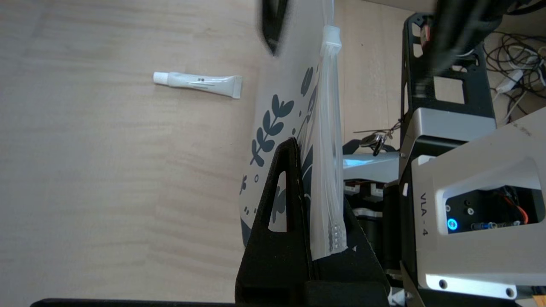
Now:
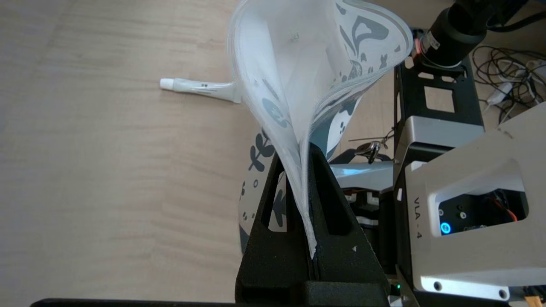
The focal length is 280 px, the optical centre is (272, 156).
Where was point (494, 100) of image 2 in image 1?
[503, 88]
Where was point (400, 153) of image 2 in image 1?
[406, 146]
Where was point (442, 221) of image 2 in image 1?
[448, 217]
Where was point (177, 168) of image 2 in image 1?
[172, 168]
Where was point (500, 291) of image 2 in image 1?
[508, 289]
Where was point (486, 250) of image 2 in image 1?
[497, 253]
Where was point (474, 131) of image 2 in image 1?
[486, 123]
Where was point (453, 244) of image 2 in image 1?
[460, 244]
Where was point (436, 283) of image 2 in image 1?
[441, 281]
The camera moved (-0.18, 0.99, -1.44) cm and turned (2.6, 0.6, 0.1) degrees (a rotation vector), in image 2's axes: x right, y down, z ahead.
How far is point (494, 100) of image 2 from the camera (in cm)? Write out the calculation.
Match in image 1: (503, 88)
Lens distortion: small
With the camera's turn undone = (503, 88) rotated by (-2.6, -0.6, -0.1) degrees = (496, 101)
Shift in x = 496 - 494 = 2 px, too small to triangulate
Estimated depth ~ 133.8 cm
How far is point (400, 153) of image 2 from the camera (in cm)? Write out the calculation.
Match in image 1: (406, 146)
Lens distortion: small
With the camera's turn undone = (406, 146) rotated by (-2.6, -0.6, -0.1) degrees = (402, 158)
Shift in y = 158 - 153 = 5 px, too small to triangulate
Estimated depth ~ 48.5 cm
